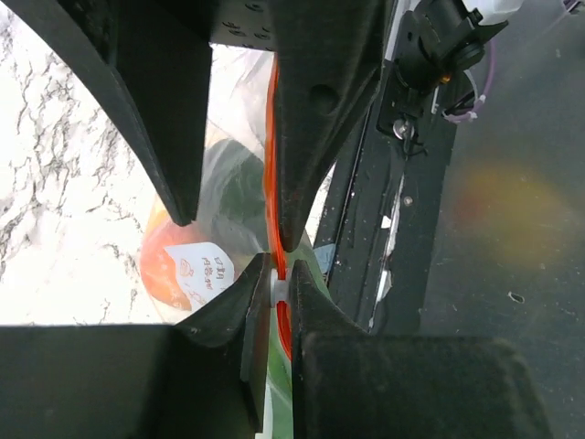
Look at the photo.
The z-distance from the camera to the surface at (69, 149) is 38.1 cm.
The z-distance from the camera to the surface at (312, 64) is 8.0 cm.
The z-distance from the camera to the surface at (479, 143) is 50.7 cm.
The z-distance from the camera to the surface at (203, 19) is 12.2 cm.
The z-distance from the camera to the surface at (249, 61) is 45.0 cm.
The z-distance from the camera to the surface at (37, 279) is 35.2 cm.
